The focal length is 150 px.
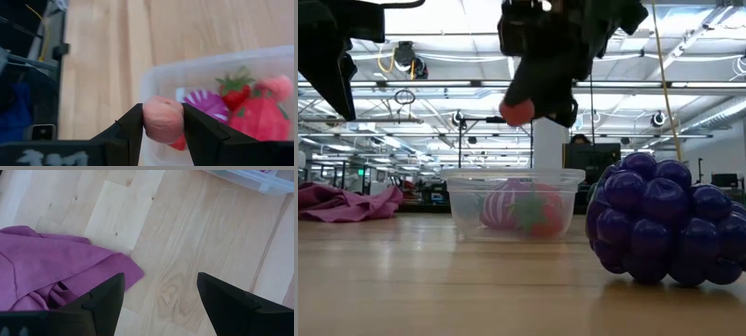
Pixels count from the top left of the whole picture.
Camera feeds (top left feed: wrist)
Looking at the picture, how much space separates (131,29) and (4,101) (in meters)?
0.690

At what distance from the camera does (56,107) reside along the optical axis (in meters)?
0.328

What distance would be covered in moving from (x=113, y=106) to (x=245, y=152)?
236 mm

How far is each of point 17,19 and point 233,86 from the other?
98.32 inches

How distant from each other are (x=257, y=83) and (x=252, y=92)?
0.041ft

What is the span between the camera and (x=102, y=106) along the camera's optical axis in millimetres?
273

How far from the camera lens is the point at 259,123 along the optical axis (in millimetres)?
132

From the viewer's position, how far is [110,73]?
281mm

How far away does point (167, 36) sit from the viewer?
9.65 inches

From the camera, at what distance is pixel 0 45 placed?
5.478 ft

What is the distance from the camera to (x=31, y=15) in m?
1.935

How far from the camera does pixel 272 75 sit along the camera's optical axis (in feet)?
0.502

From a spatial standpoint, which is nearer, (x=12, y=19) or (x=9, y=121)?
(x=9, y=121)

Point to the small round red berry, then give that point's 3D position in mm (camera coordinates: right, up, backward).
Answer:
[163,120], at (10, -22, -90)

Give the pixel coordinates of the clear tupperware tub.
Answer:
(151,79)

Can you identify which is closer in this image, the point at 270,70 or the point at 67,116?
the point at 270,70

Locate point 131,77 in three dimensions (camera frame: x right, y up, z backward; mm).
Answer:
(-27, 12, -259)

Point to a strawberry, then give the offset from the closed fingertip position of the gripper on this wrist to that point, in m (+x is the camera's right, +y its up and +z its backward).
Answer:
(235,92), offset (0.083, 0.010, -0.048)

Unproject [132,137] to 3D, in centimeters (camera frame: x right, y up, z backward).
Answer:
(-0.7, -2.4, -6.7)

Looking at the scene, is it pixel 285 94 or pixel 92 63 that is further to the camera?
pixel 92 63
